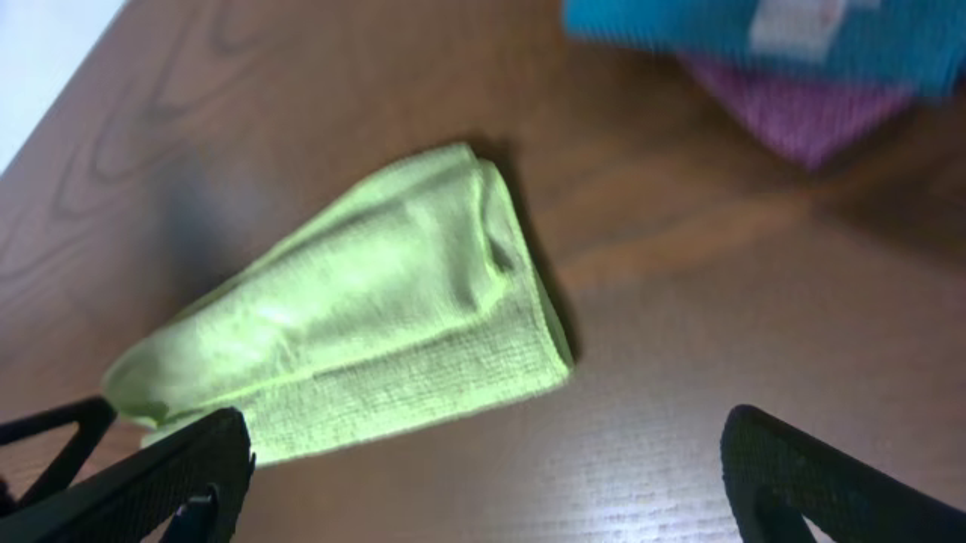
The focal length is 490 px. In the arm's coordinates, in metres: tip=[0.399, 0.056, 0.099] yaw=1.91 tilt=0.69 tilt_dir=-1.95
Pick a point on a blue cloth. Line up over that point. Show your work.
Blue cloth: at (900, 39)
Where the gripper would land: (629, 361)
Gap right in the image ~ 0.075 m
Gap up in the image ~ 0.092 m
Image right, in the arm's axes = (cos(yaw), sin(yaw)) = (cos(1.91), sin(1.91)) = (-0.333, 0.943)
Image up, in the arm's axes = (-sin(yaw), cos(yaw)) = (-0.943, -0.333)
Move = gap right * image right + gap up * image up = 0.075 * (-0.333, 0.943) + 0.092 * (-0.943, -0.333) = (-0.112, 0.040) m
Target = tip + move = (0.399, 0.056) + (-0.112, 0.040) = (0.287, 0.096) m
Distance to move = sqrt((-0.112)**2 + 0.040**2) = 0.119 m
Lined up to begin with (within 0.02 m)? 0.119 >= 0.02, so no
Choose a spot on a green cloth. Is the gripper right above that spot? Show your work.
Green cloth: at (381, 331)
Where the gripper would land: (629, 361)
Gap right in the image ~ -0.112 m
Gap up in the image ~ 0.005 m
Image right, in the arm's axes = (cos(yaw), sin(yaw)) = (cos(1.91), sin(1.91)) = (-0.333, 0.943)
Image up, in the arm's axes = (-sin(yaw), cos(yaw)) = (-0.943, -0.333)
Move = gap right * image right + gap up * image up = -0.112 * (-0.333, 0.943) + 0.005 * (-0.943, -0.333) = (0.033, -0.107) m
Target = tip + move = (0.399, 0.056) + (0.033, -0.107) = (0.432, -0.051) m
Distance to move = sqrt(0.033**2 + (-0.107)**2) = 0.112 m
Lined up (within 0.02 m)? 0.112 >= 0.02, so no
